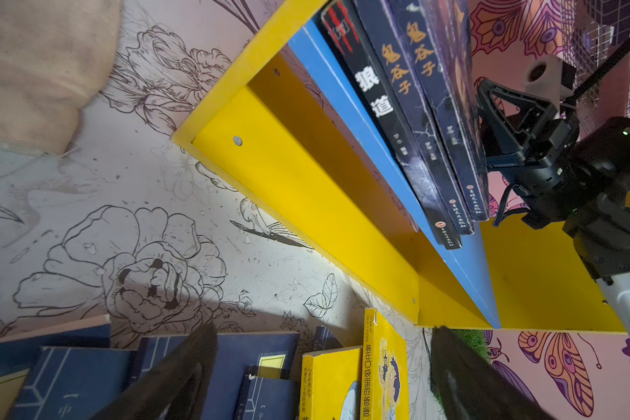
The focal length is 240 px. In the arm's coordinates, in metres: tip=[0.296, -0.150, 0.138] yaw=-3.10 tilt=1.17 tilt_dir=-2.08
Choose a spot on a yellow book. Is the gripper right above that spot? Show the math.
Yellow book: at (332, 368)
Going straight down, the gripper lands at: (179, 335)
Offset right in the image: about 0.117 m
Offset up in the image: about -0.028 m
Image right, in the arm's axes = (cos(yaw), sin(yaw)) = (cos(-3.10), sin(-3.10)) = (-0.999, -0.042)
Image up, in the arm's axes = (-sin(yaw), cos(yaw)) = (0.042, -0.999)
Move = offset right * image right + offset up * image up = 0.117 * (-0.999, -0.042) + (-0.028) * (0.042, -0.999) = (-0.118, 0.023) m
Goal = tip + move = (0.296, -0.150) + (-0.118, 0.023) = (0.178, -0.127) m
Distance to move = sqrt((-0.118)^2 + 0.023^2) = 0.120 m
Lined up (within 0.02 m)? 0.120 >= 0.02, so no
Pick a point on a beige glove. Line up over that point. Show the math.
Beige glove: at (57, 35)
Going straight down, the gripper lands at: (179, 335)
Offset right in the image: about -0.114 m
Offset up in the image: about 0.159 m
Image right, in the arm's axes = (cos(yaw), sin(yaw)) = (cos(-3.10), sin(-3.10)) = (-0.999, -0.042)
Image up, in the arm's axes = (-sin(yaw), cos(yaw)) = (0.042, -0.999)
Move = offset right * image right + offset up * image up = -0.114 * (-0.999, -0.042) + 0.159 * (0.042, -0.999) = (0.121, -0.154) m
Goal = tip + move = (0.296, -0.150) + (0.121, -0.154) = (0.417, -0.304) m
Distance to move = sqrt(0.121^2 + (-0.154)^2) = 0.196 m
Lined up before the move (within 0.02 m)? 0.196 >= 0.02, so no
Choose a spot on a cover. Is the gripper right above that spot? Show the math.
Cover: at (267, 350)
Going straight down, the gripper lands at: (179, 335)
Offset right in the image: about 0.059 m
Offset up in the image: about -0.012 m
Image right, in the arm's axes = (cos(yaw), sin(yaw)) = (cos(-3.10), sin(-3.10)) = (-0.999, -0.042)
Image up, in the arm's axes = (-sin(yaw), cos(yaw)) = (0.042, -0.999)
Move = offset right * image right + offset up * image up = 0.059 * (-0.999, -0.042) + (-0.012) * (0.042, -0.999) = (-0.059, 0.010) m
Goal = tip + move = (0.296, -0.150) + (-0.059, 0.010) = (0.237, -0.140) m
Distance to move = sqrt((-0.059)^2 + 0.010^2) = 0.060 m
Lined up (within 0.02 m)? 0.060 >= 0.02, so no
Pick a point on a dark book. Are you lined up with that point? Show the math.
Dark book: at (339, 23)
Going straight down, the gripper lands at: (179, 335)
Offset right in the image: about -0.022 m (measured parallel to the ground, though from here the point appears right of the landing spot)
Offset up in the image: about 0.131 m
Image right, in the arm's axes = (cos(yaw), sin(yaw)) = (cos(-3.10), sin(-3.10)) = (-0.999, -0.042)
Image up, in the arm's axes = (-sin(yaw), cos(yaw)) = (0.042, -0.999)
Move = offset right * image right + offset up * image up = -0.022 * (-0.999, -0.042) + 0.131 * (0.042, -0.999) = (0.027, -0.130) m
Goal = tip + move = (0.296, -0.150) + (0.027, -0.130) = (0.323, -0.280) m
Distance to move = sqrt(0.027^2 + (-0.130)^2) = 0.133 m
Lined up (within 0.02 m)? 0.133 >= 0.02, so no
